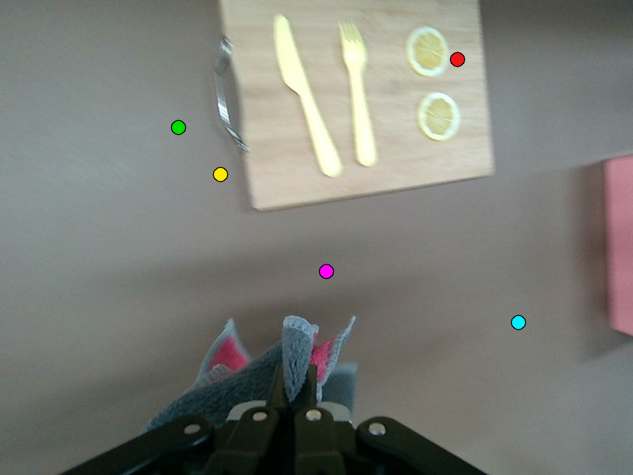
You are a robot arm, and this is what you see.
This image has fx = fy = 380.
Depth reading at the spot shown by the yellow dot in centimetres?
40.8
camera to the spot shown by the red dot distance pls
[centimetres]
51.0
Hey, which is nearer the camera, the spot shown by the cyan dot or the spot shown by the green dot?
spot shown by the green dot
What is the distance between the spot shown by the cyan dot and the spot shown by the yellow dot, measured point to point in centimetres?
49.7
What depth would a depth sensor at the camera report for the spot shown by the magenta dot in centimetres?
46.3
